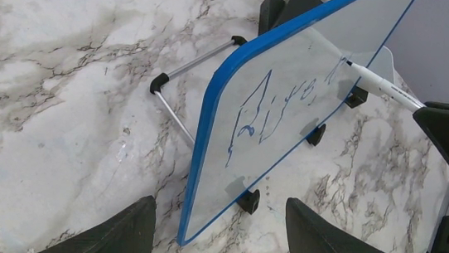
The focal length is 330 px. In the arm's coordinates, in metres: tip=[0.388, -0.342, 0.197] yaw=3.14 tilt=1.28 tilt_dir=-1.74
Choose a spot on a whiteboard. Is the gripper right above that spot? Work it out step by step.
Whiteboard: at (287, 79)
Where the gripper would land: (137, 245)
Gap right in the picture ≈ 0.041 m
Gap up in the picture ≈ 0.080 m
Picture right, in the arm's axes = (cos(yaw), sin(yaw)) = (cos(3.14), sin(3.14)) = (-1.000, 0.002)
Picture up, in the arm's axes = (-sin(yaw), cos(yaw)) = (-0.002, -1.000)
Move = gap right · picture right + gap up · picture up = 0.041 · (-1.000, 0.002) + 0.080 · (-0.002, -1.000) = (-0.041, -0.080) m
Target = tip + move = (0.388, -0.342) + (-0.041, -0.080) = (0.347, -0.422) m
Distance to move = √((-0.041)² + (-0.080)²) = 0.090 m
Lined up (within 0.02 m)? 0.090 ≥ 0.02, so no
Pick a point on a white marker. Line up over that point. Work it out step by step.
White marker: at (374, 83)
Where the gripper would land: (137, 245)
Gap right in the picture ≈ 0.159 m
Gap up in the picture ≈ 0.131 m
Picture right, in the arm's axes = (cos(yaw), sin(yaw)) = (cos(3.14), sin(3.14)) = (-1.000, 0.002)
Picture up, in the arm's axes = (-sin(yaw), cos(yaw)) = (-0.002, -1.000)
Move = gap right · picture right + gap up · picture up = 0.159 · (-1.000, 0.002) + 0.131 · (-0.002, -1.000) = (-0.159, -0.131) m
Target = tip + move = (0.388, -0.342) + (-0.159, -0.131) = (0.229, -0.473) m
Distance to move = √((-0.159)² + (-0.131)²) = 0.206 m
Lined up before the move (within 0.02 m)? 0.206 ≥ 0.02, so no
